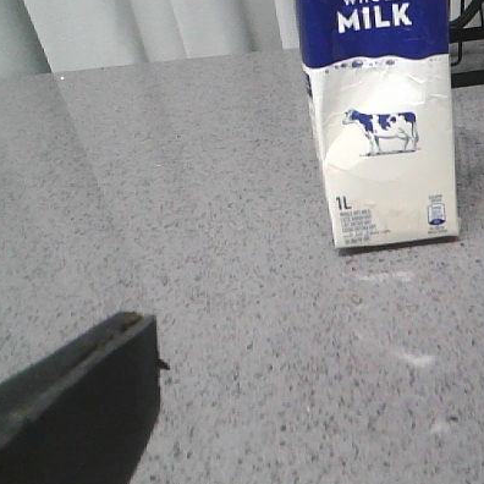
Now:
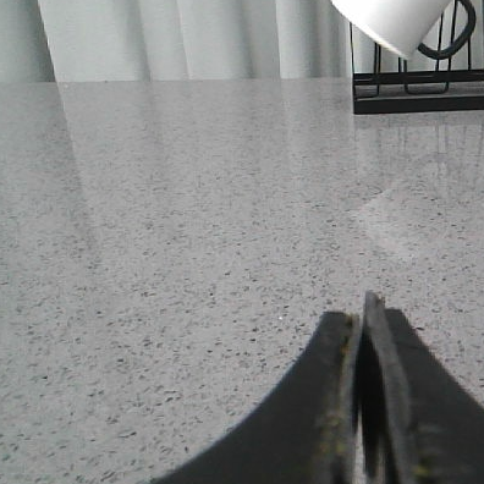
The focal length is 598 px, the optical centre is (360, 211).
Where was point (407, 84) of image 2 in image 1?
hidden
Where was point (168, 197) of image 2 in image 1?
[180, 233]
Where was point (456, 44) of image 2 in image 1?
[467, 14]
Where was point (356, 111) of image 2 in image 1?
hidden
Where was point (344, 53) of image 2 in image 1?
hidden
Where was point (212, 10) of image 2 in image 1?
out of view
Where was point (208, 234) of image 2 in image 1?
[225, 283]
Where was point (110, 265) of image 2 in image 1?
hidden
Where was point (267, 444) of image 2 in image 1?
on the gripper
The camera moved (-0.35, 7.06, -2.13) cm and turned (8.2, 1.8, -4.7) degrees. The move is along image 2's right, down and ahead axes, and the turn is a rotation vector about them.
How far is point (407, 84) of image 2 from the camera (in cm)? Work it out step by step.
Match in image 1: hidden, so can't triangulate
Depth ≈ 69.9 cm
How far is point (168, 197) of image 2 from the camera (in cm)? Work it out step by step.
Match in image 1: (180, 233)
Lens distortion: small
Corrected for the turn = (180, 233) rotated by (-8.2, -1.8, 4.7) degrees = (152, 304)
Parallax in y = 304 − 197 = 107 px
Pixels from centre = 304 − 211 = 93 px
Depth = (focal length × move down − pixels from centre × move ahead) ÷ parallax = (598 × 7.06 − 93 × (-2.13)) ÷ 107 = (4221.88 − (-198.09)) ÷ 107 = 4419.97 ÷ 107 = 41.3 cm
